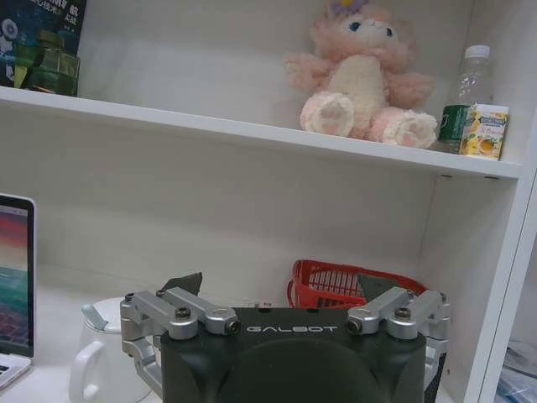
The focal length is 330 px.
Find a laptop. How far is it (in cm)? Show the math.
Location: (18, 210)
Edge pixels: (18, 196), (18, 377)
Size in the image = 377 - 196 = 181 px
Actual size ≈ 21.3 cm
Depth = focal length * actual size / size in the image = 330 * 21.3 / 181 = 38.8 cm
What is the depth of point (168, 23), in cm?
66.1
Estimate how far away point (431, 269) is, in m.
0.61
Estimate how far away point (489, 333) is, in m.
0.44
